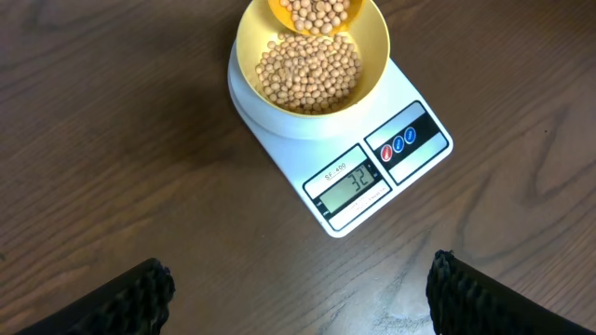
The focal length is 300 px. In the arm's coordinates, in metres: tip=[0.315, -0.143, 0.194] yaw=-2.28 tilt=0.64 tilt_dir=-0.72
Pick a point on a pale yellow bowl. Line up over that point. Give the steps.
Pale yellow bowl: at (259, 28)
Where the gripper would land: (297, 240)
Error right in the picture ≈ -0.033 m
Error up in the picture ≈ 0.175 m
Picture right, in the arm's axes = (cos(yaw), sin(yaw)) = (cos(-2.28), sin(-2.28)) = (-0.651, -0.759)
Picture up, in the arm's axes = (-sin(yaw), cos(yaw)) = (0.759, -0.651)
Move = error right * picture right + error up * picture up = -0.033 * (-0.651, -0.759) + 0.175 * (0.759, -0.651) = (0.154, -0.089) m
Goal = tip + move = (0.315, -0.143) + (0.154, -0.089) = (0.469, -0.232) m
Length of the move = sqrt(0.154^2 + (-0.089)^2) = 0.178 m
Lined up already (within 0.02 m)? 0.178 >= 0.02, so no
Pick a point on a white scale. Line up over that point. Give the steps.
White scale: at (348, 171)
Where the gripper would land: (297, 240)
Error right in the picture ≈ 0.047 m
Error up in the picture ≈ 0.064 m
Picture right, in the arm's axes = (cos(yaw), sin(yaw)) = (cos(-2.28), sin(-2.28)) = (-0.651, -0.759)
Picture up, in the arm's axes = (-sin(yaw), cos(yaw)) = (0.759, -0.651)
Move = error right * picture right + error up * picture up = 0.047 * (-0.651, -0.759) + 0.064 * (0.759, -0.651) = (0.018, -0.077) m
Goal = tip + move = (0.315, -0.143) + (0.018, -0.077) = (0.333, -0.220) m
Length of the move = sqrt(0.018^2 + (-0.077)^2) = 0.079 m
Lined up already (within 0.02 m)? 0.079 >= 0.02, so no
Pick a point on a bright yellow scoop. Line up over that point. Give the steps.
Bright yellow scoop: at (282, 14)
Where the gripper would land: (297, 240)
Error right in the picture ≈ -0.014 m
Error up in the picture ≈ 0.180 m
Picture right, in the arm's axes = (cos(yaw), sin(yaw)) = (cos(-2.28), sin(-2.28)) = (-0.651, -0.759)
Picture up, in the arm's axes = (-sin(yaw), cos(yaw)) = (0.759, -0.651)
Move = error right * picture right + error up * picture up = -0.014 * (-0.651, -0.759) + 0.180 * (0.759, -0.651) = (0.146, -0.107) m
Goal = tip + move = (0.315, -0.143) + (0.146, -0.107) = (0.461, -0.250) m
Length of the move = sqrt(0.146^2 + (-0.107)^2) = 0.181 m
Lined up already (within 0.02 m)? 0.181 >= 0.02, so no
